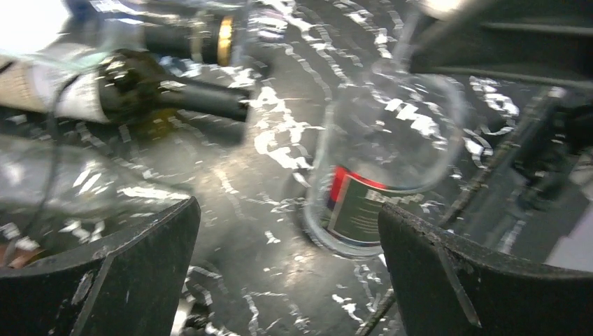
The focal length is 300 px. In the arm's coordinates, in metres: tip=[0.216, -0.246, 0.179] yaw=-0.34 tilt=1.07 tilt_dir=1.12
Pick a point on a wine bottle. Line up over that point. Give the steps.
Wine bottle: at (116, 94)
Spot straight below the gripper: (258, 217)
Offset right in the image ≈ -0.119 m
Offset up in the image ≈ 0.093 m
Image right, in the arm's axes = (cos(yaw), sin(yaw)) = (cos(-0.34), sin(-0.34)) = (0.943, -0.333)
Image up, in the arm's axes = (-sin(yaw), cos(yaw)) = (0.333, 0.943)
Move = offset right × image right + offset up × image up = -0.119 × (0.943, -0.333) + 0.093 × (0.333, 0.943) = (-0.081, 0.127) m
Target = tip + move = (0.216, -0.246) + (-0.081, 0.127) = (0.135, -0.119) m
Length of the move = √((-0.081)² + 0.127²) = 0.151 m
Lined up already (within 0.02 m)? 0.151 ≥ 0.02, so no
